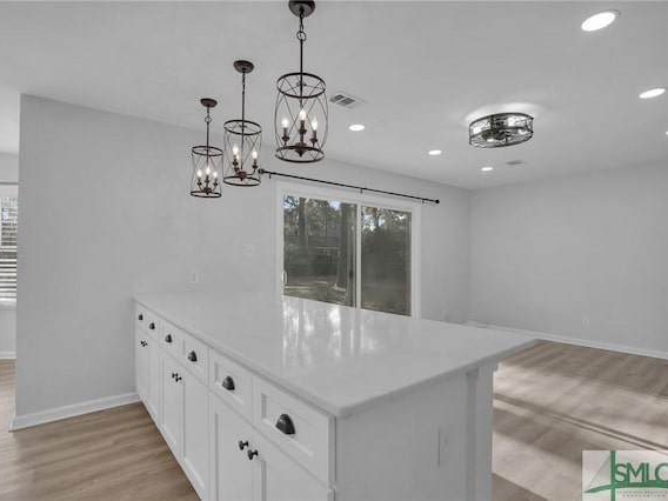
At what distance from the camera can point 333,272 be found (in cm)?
465

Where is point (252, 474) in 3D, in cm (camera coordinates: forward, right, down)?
(123, -28, 77)

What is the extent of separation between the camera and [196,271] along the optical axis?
11.0ft

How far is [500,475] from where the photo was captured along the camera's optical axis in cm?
206

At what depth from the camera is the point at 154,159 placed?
315 centimetres

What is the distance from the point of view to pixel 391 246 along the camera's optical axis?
5425 mm

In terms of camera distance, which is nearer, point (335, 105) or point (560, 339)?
point (335, 105)

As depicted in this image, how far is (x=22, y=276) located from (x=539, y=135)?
15.2 feet

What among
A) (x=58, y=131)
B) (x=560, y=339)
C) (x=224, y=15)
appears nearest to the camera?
(x=224, y=15)

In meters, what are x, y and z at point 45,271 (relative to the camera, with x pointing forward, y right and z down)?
(2.69, -2.19, 0.16)

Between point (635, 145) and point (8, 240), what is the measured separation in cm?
734

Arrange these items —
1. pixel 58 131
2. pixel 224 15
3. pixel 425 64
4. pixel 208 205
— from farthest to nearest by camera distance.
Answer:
pixel 208 205 > pixel 58 131 > pixel 425 64 > pixel 224 15

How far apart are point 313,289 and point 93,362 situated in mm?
2329

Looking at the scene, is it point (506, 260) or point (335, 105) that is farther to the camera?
point (506, 260)

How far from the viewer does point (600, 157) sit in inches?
171

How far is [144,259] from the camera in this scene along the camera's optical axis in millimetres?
3090

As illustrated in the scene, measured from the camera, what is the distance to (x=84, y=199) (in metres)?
2.85

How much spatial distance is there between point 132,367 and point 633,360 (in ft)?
18.0

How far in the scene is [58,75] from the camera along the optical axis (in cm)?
235

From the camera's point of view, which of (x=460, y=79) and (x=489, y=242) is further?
(x=489, y=242)

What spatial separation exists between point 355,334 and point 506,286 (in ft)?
17.1

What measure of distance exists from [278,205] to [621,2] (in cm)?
302

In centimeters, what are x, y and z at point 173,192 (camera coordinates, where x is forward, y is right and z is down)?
(323, -145, -53)
